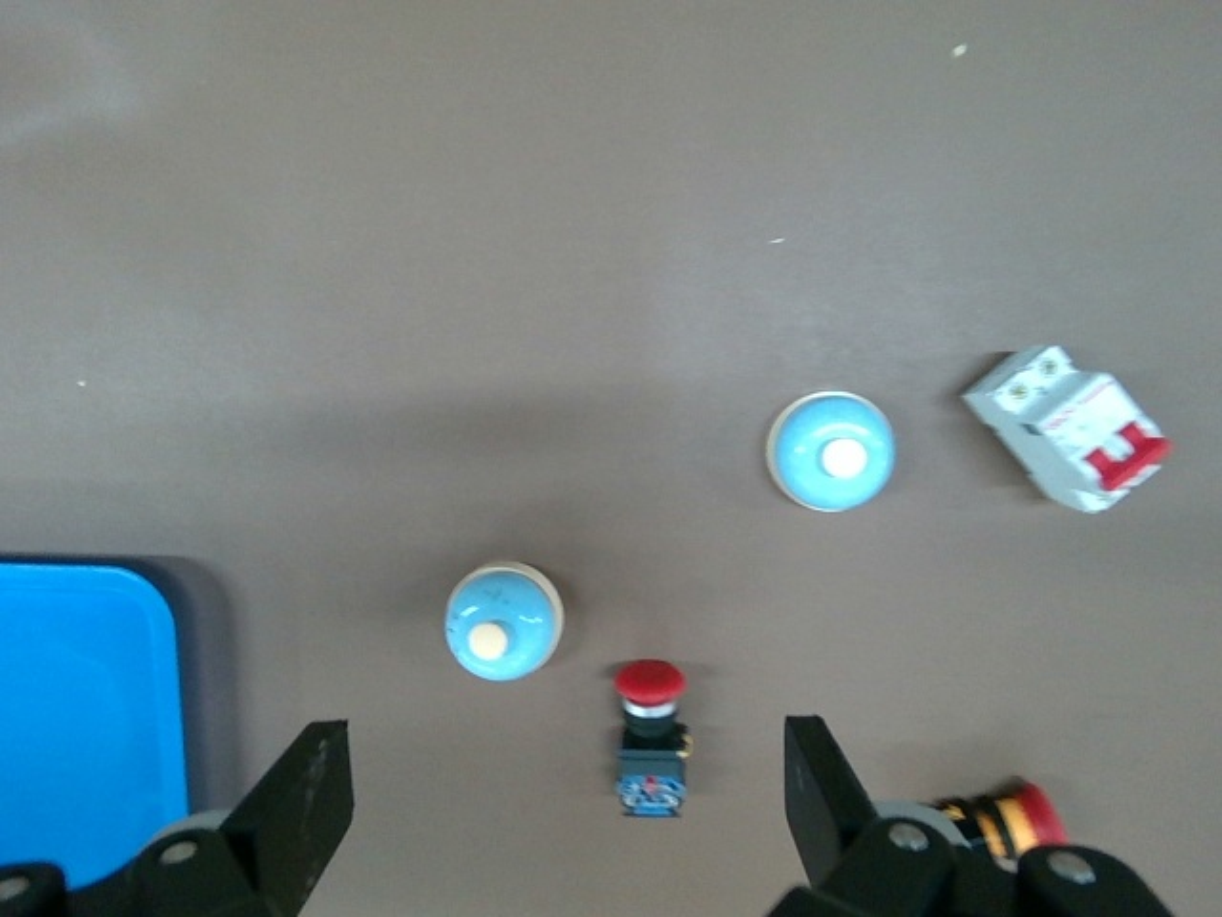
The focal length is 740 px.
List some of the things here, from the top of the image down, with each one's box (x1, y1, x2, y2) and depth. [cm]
1. white circuit breaker: [962, 346, 1172, 512]; 32.4 cm
2. blue round knob: [768, 392, 895, 512]; 35.8 cm
3. blue round knob: [445, 562, 563, 680]; 38.5 cm
4. blue plastic tray: [0, 564, 187, 886]; 45.2 cm

